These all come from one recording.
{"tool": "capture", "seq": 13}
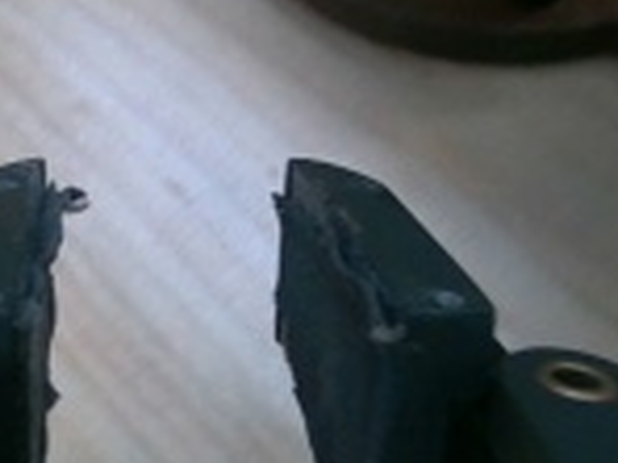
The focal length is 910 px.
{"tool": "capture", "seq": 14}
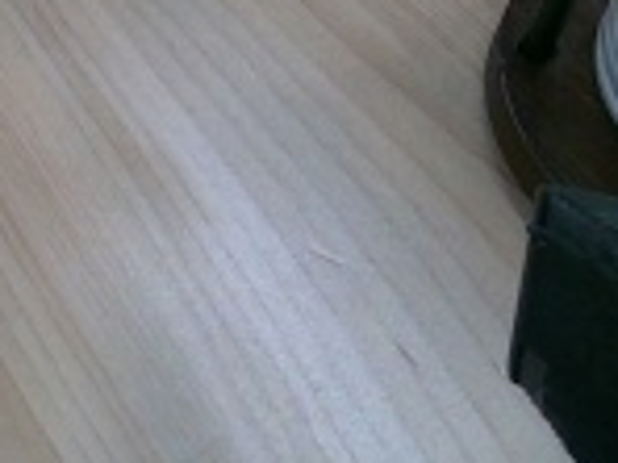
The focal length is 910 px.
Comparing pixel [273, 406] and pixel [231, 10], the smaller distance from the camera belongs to pixel [273, 406].
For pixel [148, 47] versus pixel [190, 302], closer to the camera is pixel [190, 302].
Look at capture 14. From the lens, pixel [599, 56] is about 21.5 cm away.
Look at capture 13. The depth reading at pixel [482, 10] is 16.5 cm.
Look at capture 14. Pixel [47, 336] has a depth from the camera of 18.3 cm.
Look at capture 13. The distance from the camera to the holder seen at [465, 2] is 16.6 cm.
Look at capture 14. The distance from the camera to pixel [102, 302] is 18.8 cm.
